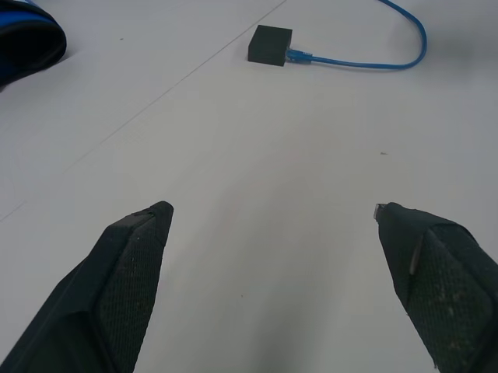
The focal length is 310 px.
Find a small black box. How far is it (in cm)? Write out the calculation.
Pixel: (268, 46)
Opposite edges: (250, 42), (288, 48)
Apparent size = sqrt((288 - 250)**2 + (48 - 42)**2) = 38 px
Physical size ~ 4.0 cm
Depth = focal length * physical size / apparent size = 310 * 4.0 / 38 = 32.6 cm
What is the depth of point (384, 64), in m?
0.334
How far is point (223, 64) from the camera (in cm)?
33.9
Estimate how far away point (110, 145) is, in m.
0.264
